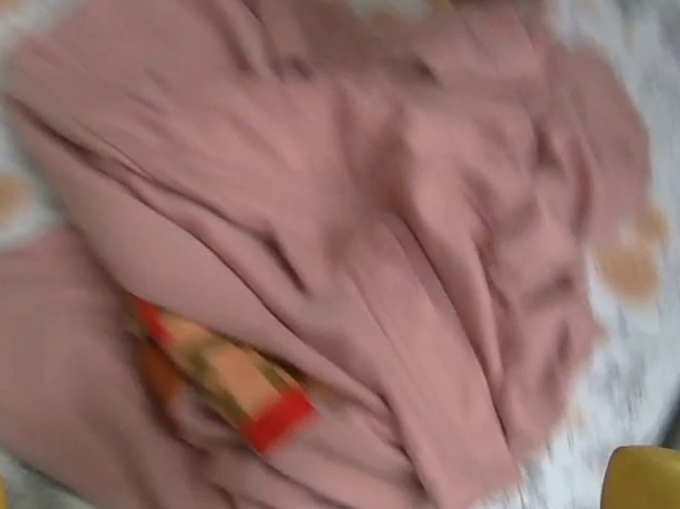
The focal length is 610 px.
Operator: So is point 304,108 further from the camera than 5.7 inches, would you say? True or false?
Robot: True
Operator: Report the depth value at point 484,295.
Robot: 10.0 inches
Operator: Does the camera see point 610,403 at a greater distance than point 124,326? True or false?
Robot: True
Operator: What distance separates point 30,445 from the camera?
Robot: 9.3 inches
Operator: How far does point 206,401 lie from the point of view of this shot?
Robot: 9.0 inches
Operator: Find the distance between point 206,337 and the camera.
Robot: 9.0 inches
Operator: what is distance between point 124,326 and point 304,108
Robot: 5.2 inches
